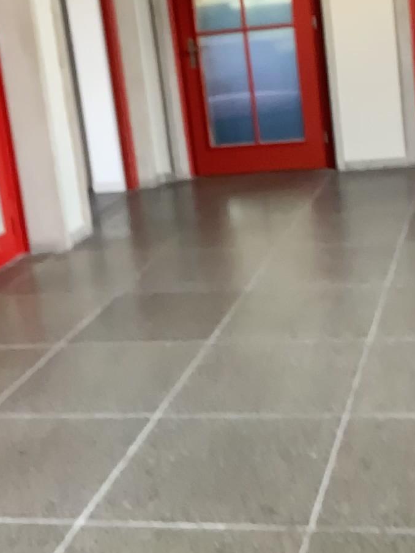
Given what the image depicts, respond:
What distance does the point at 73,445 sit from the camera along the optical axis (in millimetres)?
3502

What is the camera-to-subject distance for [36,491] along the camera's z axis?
127 inches

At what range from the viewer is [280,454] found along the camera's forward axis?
3.24m

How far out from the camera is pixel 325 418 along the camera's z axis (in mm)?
3437

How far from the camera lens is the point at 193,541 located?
9.32ft

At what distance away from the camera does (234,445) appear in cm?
334

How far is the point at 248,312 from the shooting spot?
177 inches
